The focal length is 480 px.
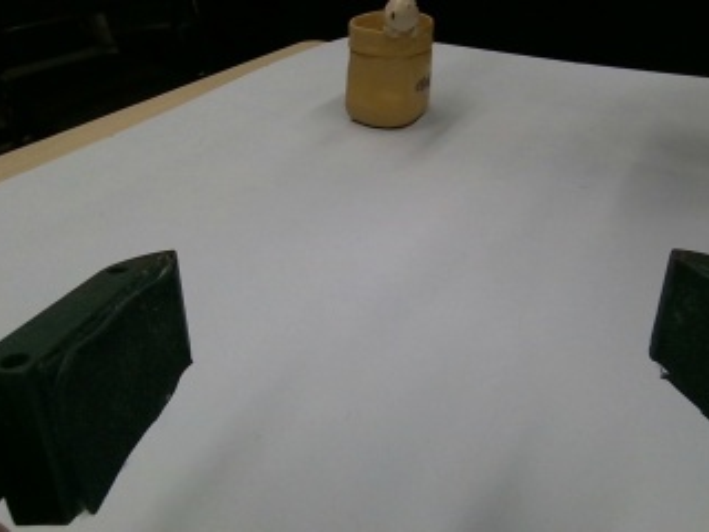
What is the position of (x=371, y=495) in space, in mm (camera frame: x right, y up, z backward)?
(6, -84, -175)

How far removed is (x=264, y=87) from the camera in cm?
51.8

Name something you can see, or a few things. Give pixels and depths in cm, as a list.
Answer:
- small tan pot (391, 69): 39.0 cm

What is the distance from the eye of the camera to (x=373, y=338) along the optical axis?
0.768 ft

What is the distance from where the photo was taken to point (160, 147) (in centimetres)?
41.2

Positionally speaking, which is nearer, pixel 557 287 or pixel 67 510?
pixel 67 510

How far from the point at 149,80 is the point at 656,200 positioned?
4.003 feet

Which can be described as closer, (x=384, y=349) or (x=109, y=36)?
(x=384, y=349)

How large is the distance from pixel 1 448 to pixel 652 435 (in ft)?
0.684

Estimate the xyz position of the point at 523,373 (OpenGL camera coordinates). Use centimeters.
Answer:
(7.7, -4.9, -21.2)

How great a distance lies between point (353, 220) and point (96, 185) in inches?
7.86

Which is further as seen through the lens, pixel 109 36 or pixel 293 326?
pixel 109 36

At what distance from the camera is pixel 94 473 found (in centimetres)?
7.1

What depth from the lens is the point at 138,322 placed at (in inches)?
3.21

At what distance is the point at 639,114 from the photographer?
1.407 feet

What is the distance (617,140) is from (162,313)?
0.409 metres

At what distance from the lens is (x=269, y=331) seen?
242 mm

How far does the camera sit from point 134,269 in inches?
3.49
